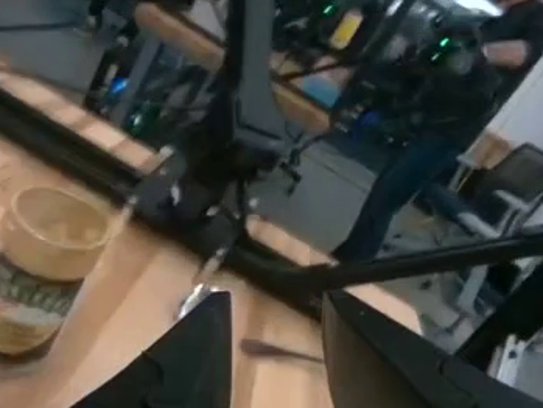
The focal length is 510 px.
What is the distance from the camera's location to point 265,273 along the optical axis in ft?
1.894

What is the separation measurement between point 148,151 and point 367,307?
682mm

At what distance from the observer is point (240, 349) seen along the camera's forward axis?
1.522 ft

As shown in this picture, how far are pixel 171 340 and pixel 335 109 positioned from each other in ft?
6.690

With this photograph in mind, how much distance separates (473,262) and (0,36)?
3.710m

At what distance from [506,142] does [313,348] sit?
3.950 metres

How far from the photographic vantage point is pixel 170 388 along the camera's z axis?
0.063m

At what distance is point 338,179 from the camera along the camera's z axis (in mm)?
4330

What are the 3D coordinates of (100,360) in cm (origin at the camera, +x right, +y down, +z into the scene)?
(-12.7, 11.6, 36.0)

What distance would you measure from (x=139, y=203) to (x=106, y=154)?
107 millimetres

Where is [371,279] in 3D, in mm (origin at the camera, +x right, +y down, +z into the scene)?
(111, 86, 575)

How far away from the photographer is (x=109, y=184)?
1.858 ft

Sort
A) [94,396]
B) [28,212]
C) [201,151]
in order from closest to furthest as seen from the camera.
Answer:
[94,396]
[28,212]
[201,151]

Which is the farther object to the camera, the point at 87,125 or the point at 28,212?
the point at 87,125

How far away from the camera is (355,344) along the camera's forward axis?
0.280ft

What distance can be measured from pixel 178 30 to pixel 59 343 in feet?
5.494

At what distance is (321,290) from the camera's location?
0.585 metres

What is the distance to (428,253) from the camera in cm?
56.7

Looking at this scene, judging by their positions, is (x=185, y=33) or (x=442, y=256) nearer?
(x=442, y=256)

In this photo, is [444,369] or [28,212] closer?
[444,369]

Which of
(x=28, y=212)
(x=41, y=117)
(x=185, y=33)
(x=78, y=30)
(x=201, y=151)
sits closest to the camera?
(x=28, y=212)

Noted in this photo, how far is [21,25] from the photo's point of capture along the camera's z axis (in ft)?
12.512

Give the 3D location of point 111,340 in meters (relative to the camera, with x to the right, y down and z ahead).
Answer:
(-0.126, 0.107, 0.383)
